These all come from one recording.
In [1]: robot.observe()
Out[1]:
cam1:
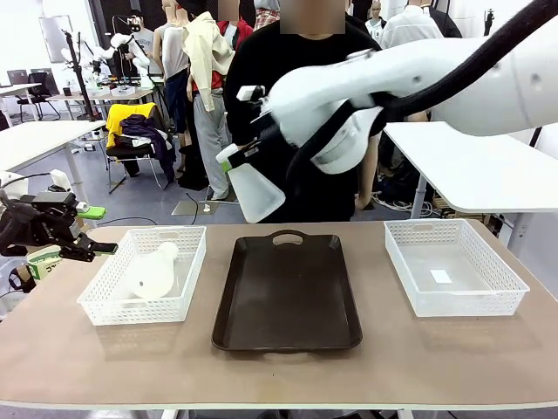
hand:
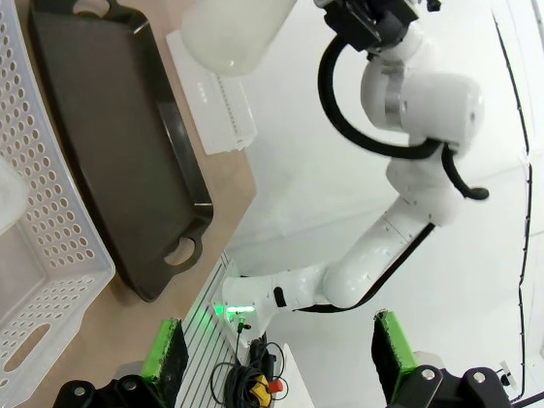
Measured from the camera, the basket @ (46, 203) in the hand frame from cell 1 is twenty-four centimetres away.
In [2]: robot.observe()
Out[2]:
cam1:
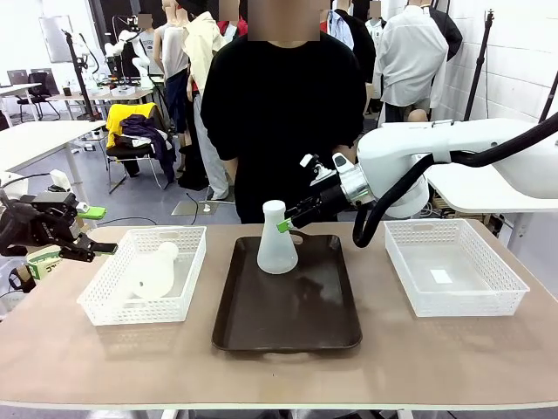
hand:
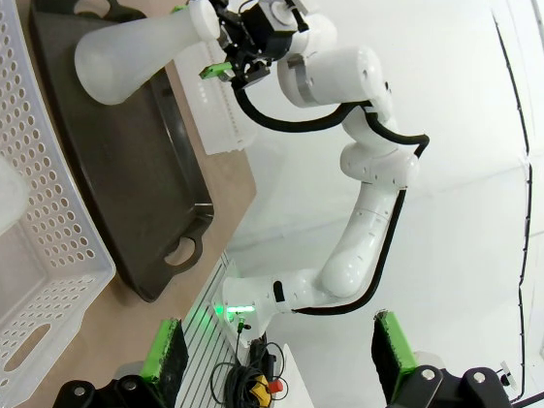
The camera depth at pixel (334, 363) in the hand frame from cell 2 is two hundred eight centimetres.
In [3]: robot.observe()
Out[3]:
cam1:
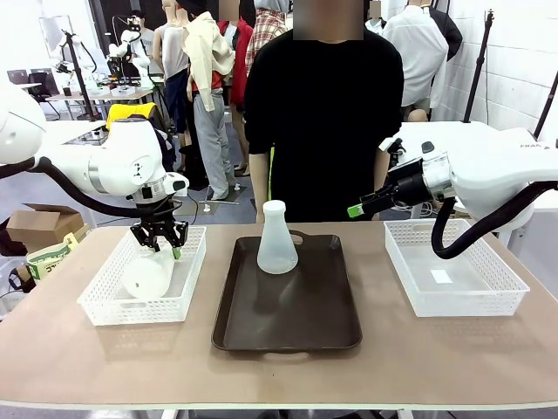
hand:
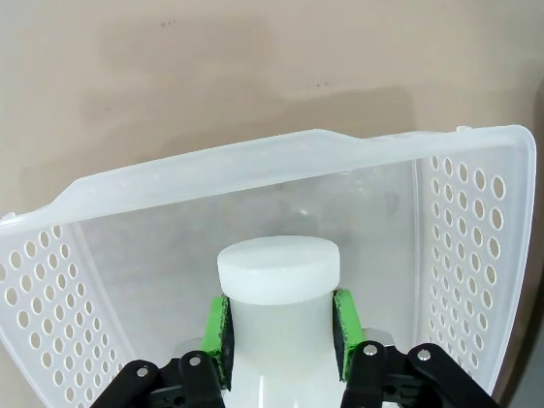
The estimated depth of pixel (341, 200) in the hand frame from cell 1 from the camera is one hundred seventy-one centimetres.
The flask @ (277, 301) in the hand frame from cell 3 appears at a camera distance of thirteen centimetres.
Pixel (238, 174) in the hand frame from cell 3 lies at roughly nine centimetres from the camera.
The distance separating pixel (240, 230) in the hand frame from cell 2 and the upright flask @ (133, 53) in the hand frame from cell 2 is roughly one hundred fifty-two centimetres.
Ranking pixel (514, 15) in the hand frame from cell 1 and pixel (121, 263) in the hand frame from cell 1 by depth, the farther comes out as pixel (514, 15) in the hand frame from cell 1.
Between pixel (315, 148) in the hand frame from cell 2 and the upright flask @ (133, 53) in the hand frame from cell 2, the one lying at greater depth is pixel (315, 148) in the hand frame from cell 2.
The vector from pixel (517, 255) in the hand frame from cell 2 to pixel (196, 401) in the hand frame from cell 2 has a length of one hundred eighty-six centimetres.
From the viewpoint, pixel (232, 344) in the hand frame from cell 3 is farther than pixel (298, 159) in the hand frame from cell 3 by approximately five centimetres.
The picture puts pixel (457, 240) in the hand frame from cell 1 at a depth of one hundred sixty-six centimetres.
